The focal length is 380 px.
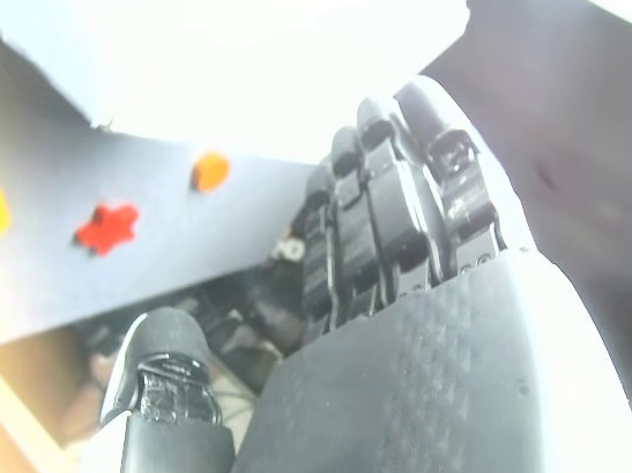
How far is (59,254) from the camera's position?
0.405 meters

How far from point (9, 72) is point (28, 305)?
25.5 cm

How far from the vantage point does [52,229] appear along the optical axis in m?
0.377

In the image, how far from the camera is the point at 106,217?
1.334 ft

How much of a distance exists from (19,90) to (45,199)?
106 millimetres

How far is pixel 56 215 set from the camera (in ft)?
1.214

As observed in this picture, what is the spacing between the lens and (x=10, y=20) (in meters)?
0.152

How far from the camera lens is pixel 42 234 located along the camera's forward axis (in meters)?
0.371

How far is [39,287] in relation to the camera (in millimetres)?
411

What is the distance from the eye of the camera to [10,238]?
0.348 meters

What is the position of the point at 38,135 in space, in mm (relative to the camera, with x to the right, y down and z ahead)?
(-213, -78, 308)

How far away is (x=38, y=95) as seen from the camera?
0.288 m

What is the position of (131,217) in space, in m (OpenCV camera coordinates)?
(-0.200, -0.020, 0.430)

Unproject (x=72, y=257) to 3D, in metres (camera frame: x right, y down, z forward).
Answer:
(-0.258, 0.023, 0.421)
